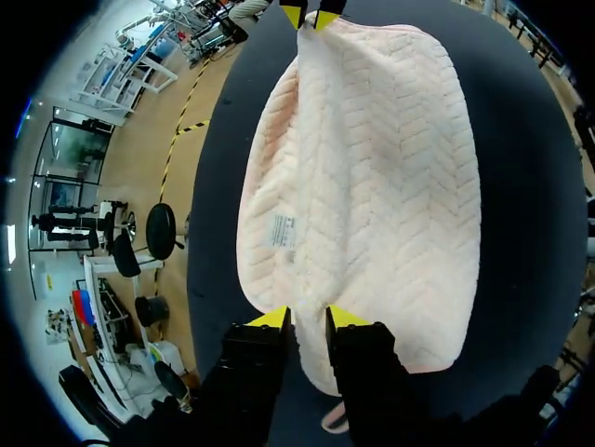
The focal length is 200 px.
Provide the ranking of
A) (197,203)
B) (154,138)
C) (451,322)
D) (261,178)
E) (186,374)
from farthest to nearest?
(154,138) → (186,374) → (197,203) → (261,178) → (451,322)

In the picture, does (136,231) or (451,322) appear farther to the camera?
(136,231)

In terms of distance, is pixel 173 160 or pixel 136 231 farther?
pixel 136 231

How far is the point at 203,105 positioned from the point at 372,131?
1.755m

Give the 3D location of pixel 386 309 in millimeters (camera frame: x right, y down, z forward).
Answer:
(60, 58, 129)

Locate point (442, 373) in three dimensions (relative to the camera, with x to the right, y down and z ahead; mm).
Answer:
(152, 159, 134)

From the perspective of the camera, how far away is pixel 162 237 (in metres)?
0.815

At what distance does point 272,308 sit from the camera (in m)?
0.181

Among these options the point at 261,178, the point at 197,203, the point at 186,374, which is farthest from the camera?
the point at 186,374

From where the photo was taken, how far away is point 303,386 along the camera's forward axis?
0.585ft

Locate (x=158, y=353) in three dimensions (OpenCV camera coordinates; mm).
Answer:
(-1257, 1050, 1080)

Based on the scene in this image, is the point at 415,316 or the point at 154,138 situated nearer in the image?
the point at 415,316

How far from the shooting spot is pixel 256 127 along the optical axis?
0.207m

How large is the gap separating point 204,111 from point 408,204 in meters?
1.723

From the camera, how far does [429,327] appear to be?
0.119 m

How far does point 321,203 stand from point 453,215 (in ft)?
0.344

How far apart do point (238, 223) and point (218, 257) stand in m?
0.055

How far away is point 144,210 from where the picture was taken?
1.469 metres

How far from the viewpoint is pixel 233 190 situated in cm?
21.1

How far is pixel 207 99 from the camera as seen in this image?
1250mm

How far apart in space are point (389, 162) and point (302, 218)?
78 millimetres

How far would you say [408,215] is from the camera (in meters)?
0.131
